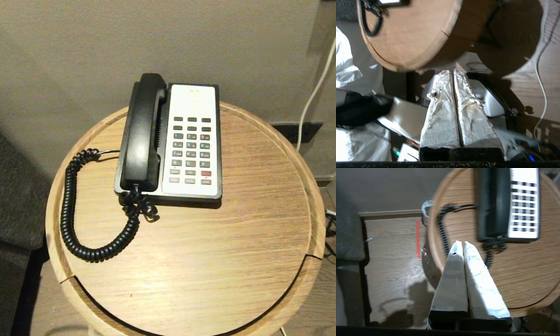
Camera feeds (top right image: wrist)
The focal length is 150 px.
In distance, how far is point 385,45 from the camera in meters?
0.45

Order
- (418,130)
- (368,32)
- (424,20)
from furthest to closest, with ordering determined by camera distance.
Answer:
(368,32) > (418,130) > (424,20)

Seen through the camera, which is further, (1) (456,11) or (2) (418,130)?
(2) (418,130)

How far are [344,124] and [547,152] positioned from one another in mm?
495

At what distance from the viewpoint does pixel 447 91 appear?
0.302ft

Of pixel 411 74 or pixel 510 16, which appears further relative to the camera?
pixel 411 74

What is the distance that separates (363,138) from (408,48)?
0.76 m

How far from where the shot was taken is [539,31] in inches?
28.90

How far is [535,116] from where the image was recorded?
817 millimetres

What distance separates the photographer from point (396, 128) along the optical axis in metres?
0.38

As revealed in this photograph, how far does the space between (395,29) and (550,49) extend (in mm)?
692

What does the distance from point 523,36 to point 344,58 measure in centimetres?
88.3

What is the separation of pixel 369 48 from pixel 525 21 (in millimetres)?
711

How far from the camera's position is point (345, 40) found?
697 millimetres

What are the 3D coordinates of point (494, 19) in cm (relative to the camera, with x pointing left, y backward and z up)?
(-24.6, -82.6, 34.2)

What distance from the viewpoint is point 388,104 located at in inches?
14.46

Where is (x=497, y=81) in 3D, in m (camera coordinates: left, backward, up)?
(-0.282, -0.889, 0.014)

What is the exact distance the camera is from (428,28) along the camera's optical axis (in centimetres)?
34.9

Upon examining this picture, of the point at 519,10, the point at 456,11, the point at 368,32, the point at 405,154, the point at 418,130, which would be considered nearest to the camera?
the point at 456,11

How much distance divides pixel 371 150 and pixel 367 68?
522mm

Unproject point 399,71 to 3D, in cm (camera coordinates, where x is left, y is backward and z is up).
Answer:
(14.0, -42.5, 3.6)

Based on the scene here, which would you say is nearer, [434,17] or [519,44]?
[434,17]

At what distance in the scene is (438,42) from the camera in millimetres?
336
